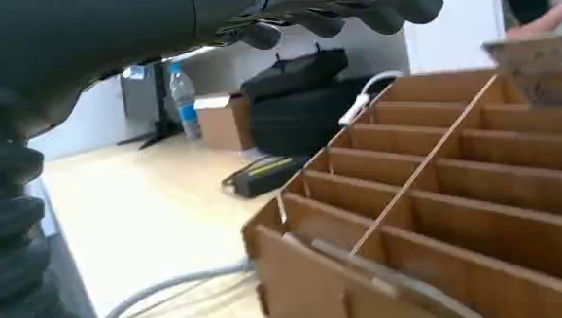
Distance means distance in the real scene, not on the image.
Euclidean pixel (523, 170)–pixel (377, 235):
77 mm
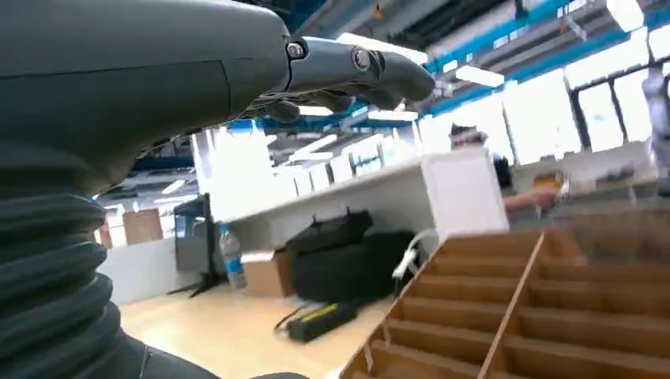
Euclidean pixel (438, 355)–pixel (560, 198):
2427 mm
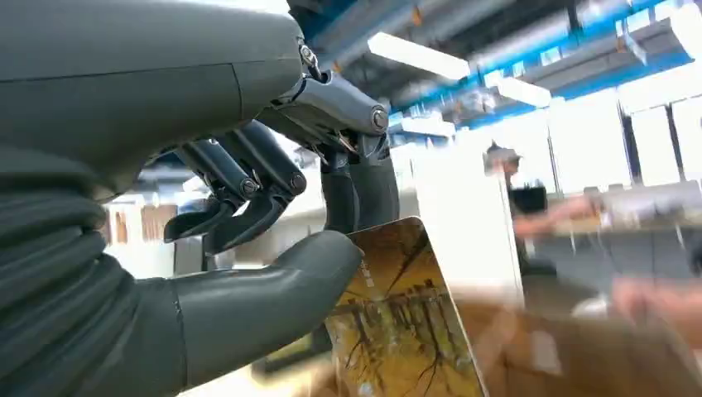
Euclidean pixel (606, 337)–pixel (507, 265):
498 mm
